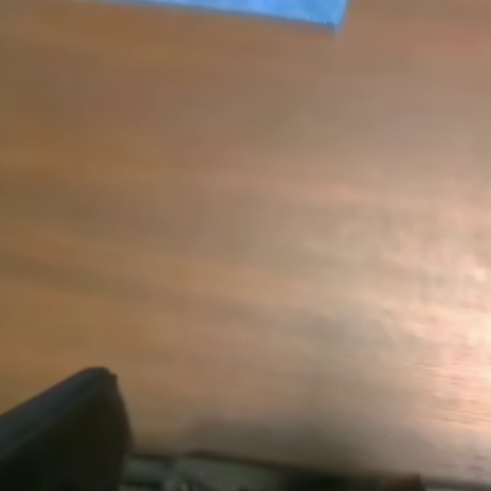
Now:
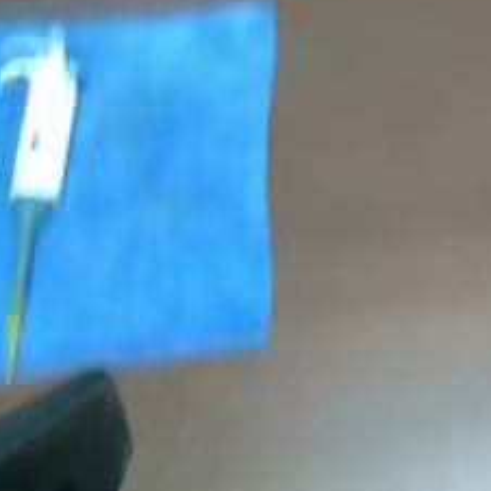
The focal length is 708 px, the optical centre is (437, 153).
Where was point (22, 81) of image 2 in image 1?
out of view
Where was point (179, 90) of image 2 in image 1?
out of view
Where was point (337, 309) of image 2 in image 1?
[415, 9]
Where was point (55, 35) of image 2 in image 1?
out of view
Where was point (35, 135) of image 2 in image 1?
out of view
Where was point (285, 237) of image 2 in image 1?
out of view
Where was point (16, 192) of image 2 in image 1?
out of view
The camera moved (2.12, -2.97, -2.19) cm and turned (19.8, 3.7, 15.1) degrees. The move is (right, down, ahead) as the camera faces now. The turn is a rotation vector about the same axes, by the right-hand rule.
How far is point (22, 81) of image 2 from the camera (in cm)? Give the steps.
Match in image 1: out of view, so can't triangulate
Depth by eye ≈ 55.3 cm
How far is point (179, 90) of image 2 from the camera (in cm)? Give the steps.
Match in image 1: out of view, so can't triangulate
Depth by eye ≈ 55.8 cm
